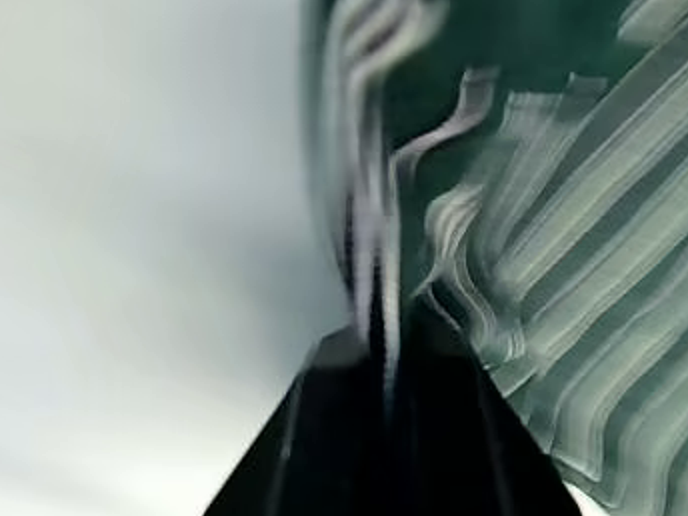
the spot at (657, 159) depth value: 16.2 centimetres.
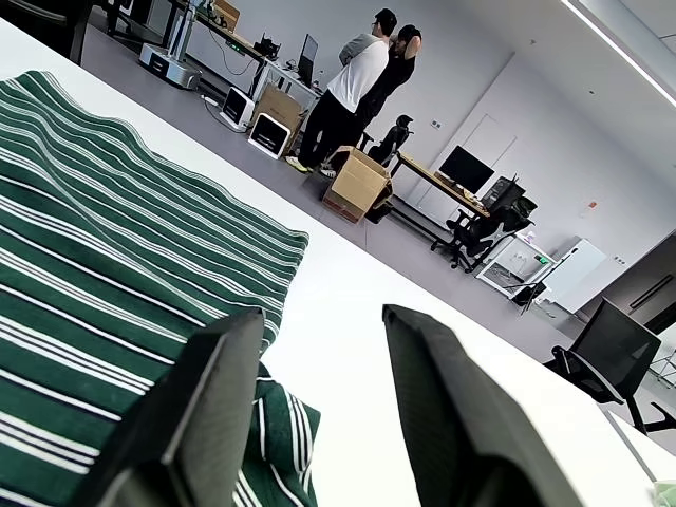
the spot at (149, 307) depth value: 20.1 centimetres.
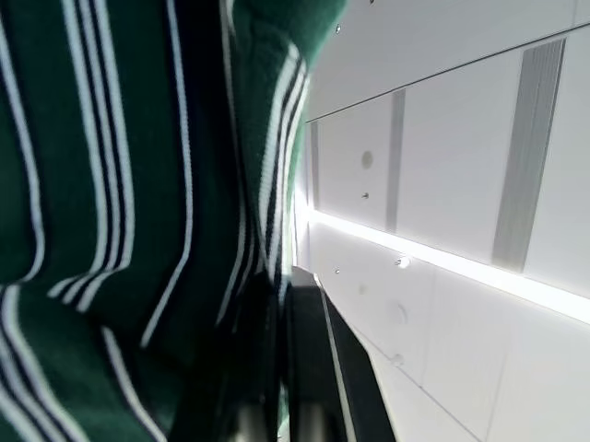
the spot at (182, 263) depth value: 9.7 centimetres.
